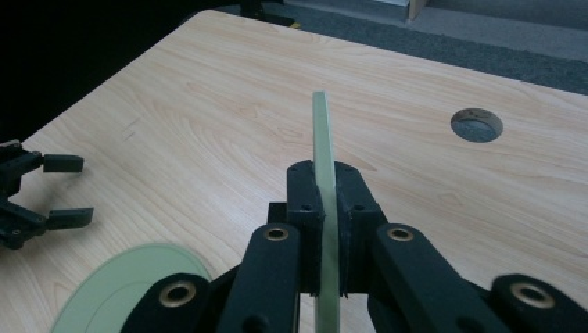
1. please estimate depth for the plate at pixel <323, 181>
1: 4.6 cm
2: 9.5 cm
2
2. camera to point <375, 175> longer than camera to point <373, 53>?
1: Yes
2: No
2
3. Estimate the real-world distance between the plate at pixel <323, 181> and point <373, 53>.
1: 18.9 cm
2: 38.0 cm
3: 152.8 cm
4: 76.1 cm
2
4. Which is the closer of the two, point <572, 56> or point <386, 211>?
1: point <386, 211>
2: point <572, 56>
1
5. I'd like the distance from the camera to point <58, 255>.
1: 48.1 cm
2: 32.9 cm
2
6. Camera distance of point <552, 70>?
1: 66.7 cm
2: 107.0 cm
2
